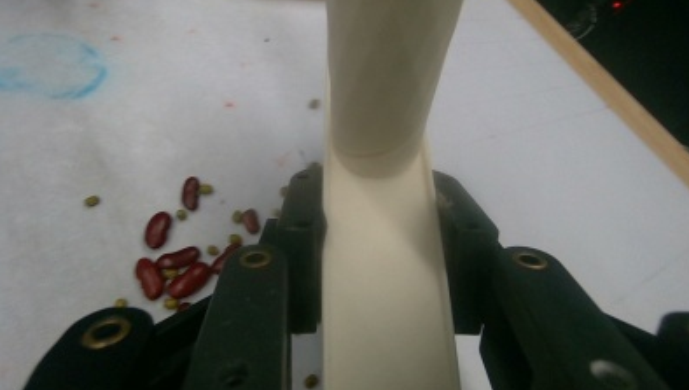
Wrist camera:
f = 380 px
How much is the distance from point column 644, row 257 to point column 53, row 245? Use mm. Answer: 314mm
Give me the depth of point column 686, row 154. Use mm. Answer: 361mm
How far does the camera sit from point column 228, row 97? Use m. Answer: 0.204m
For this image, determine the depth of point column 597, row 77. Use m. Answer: 0.392m
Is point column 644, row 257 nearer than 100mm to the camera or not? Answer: no
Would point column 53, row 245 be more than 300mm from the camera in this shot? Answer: no
